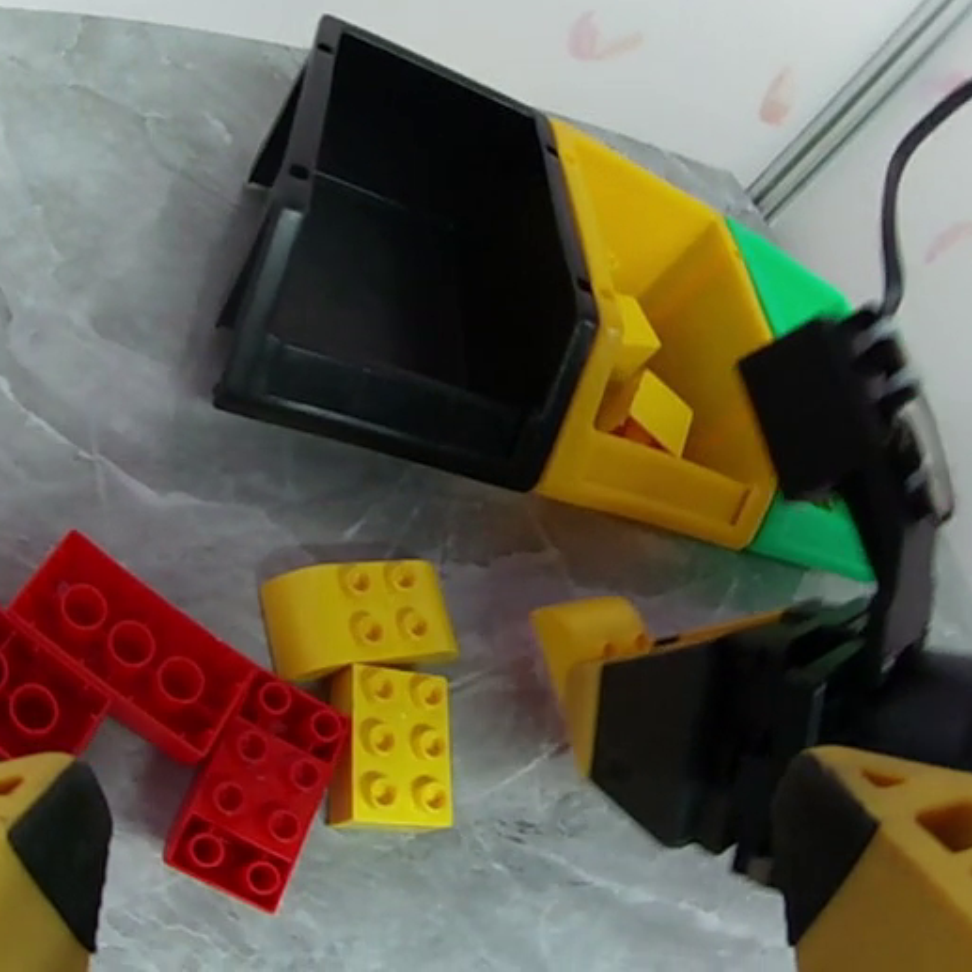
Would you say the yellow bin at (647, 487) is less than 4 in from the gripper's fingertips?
No.
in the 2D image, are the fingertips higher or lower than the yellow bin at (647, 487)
Lower.
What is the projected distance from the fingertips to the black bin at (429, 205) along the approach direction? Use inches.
13.2
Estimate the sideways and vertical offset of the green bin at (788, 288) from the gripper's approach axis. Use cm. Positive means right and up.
[+20.7, -4.9]
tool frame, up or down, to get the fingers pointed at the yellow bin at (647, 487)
down
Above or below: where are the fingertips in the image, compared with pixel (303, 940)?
Above.
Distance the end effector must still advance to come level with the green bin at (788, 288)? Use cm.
36.8
